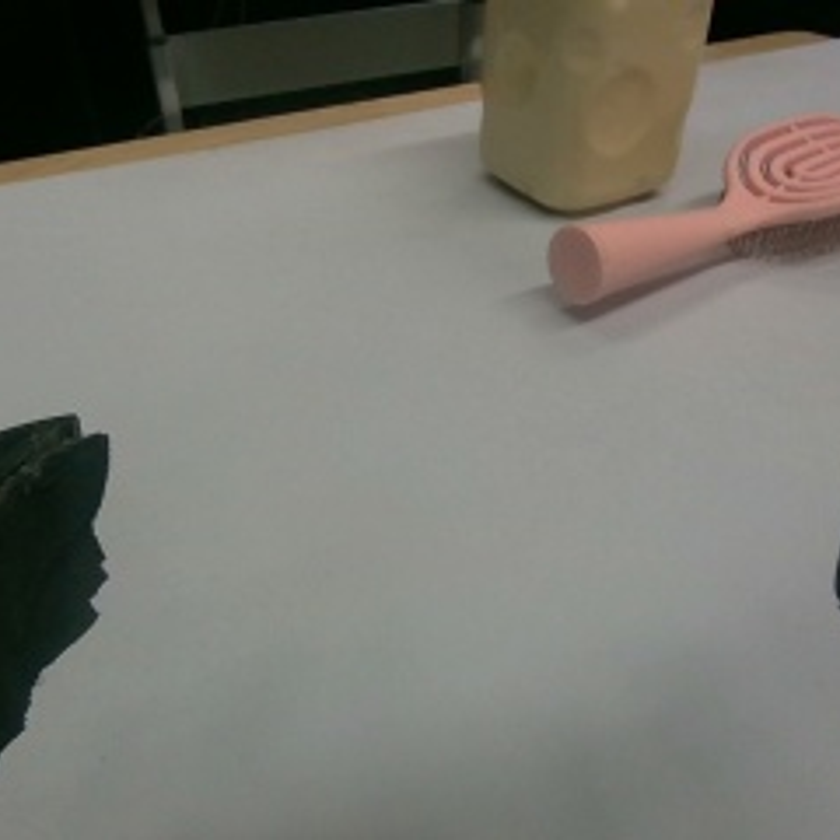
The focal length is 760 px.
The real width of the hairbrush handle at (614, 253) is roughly 1.0 in.
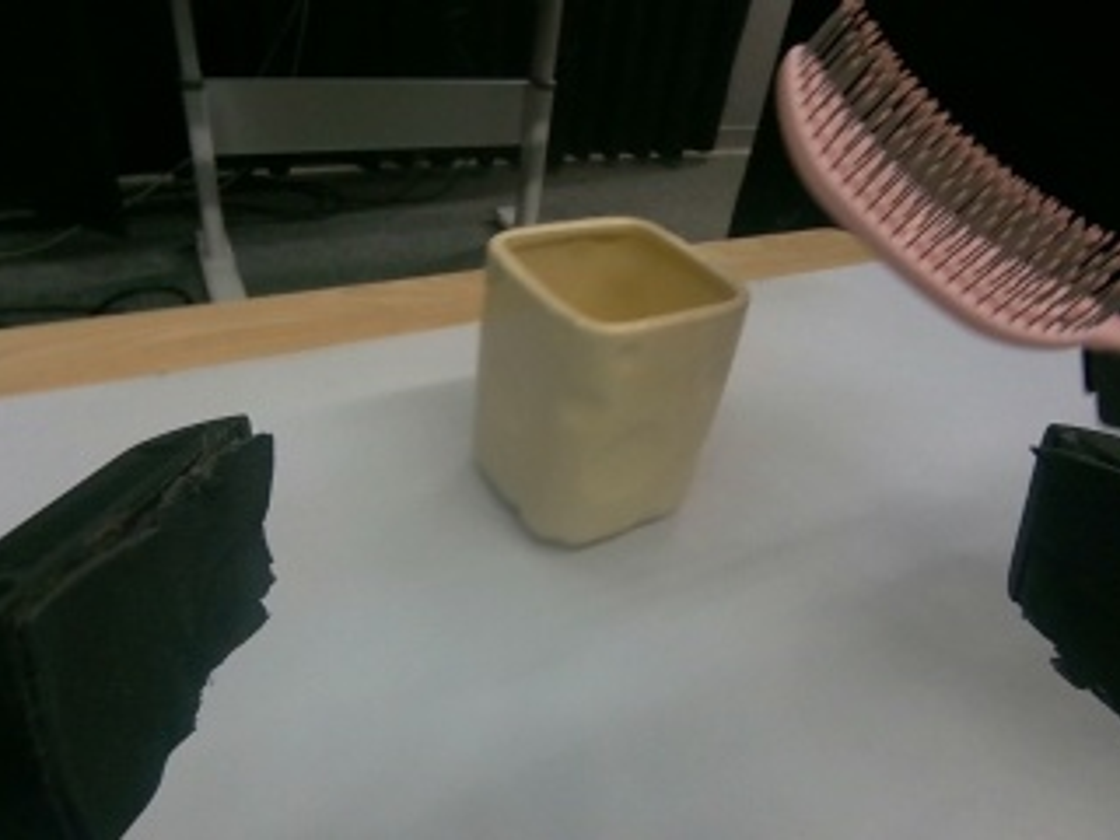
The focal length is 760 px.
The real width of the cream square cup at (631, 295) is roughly 3.9 in.
